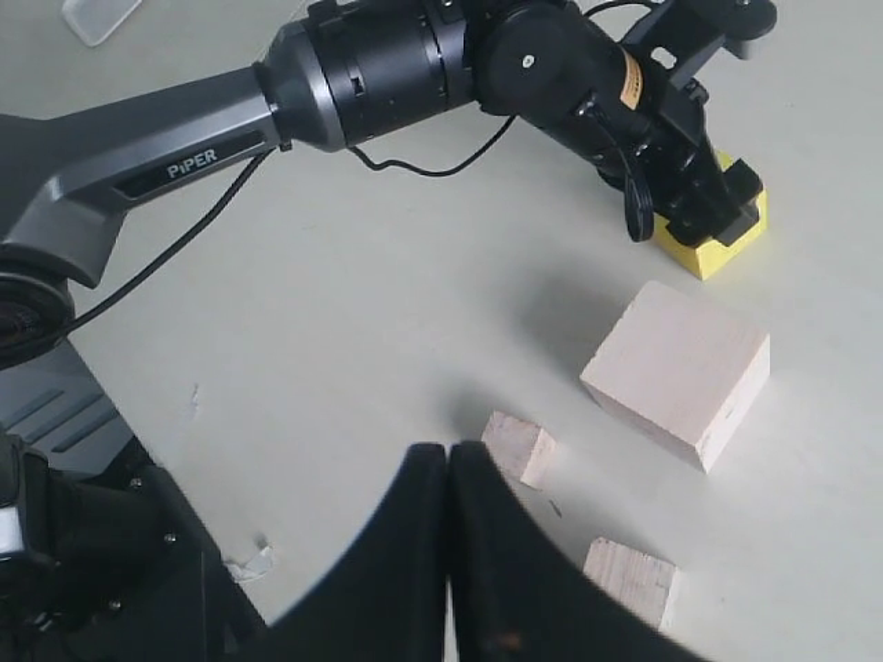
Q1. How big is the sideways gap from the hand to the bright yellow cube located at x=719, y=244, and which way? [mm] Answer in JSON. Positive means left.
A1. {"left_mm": -198}

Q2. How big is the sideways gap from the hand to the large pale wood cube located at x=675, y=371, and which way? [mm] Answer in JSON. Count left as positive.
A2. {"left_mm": -144}

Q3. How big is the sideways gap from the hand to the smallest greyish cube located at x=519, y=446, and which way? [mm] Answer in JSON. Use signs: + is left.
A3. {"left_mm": -58}

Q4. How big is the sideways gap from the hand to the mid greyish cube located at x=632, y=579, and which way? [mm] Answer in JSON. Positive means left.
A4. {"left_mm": -115}

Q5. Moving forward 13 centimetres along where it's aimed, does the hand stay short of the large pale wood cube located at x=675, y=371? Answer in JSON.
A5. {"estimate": true}

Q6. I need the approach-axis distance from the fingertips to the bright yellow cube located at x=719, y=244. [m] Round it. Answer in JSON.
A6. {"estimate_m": 0.36}

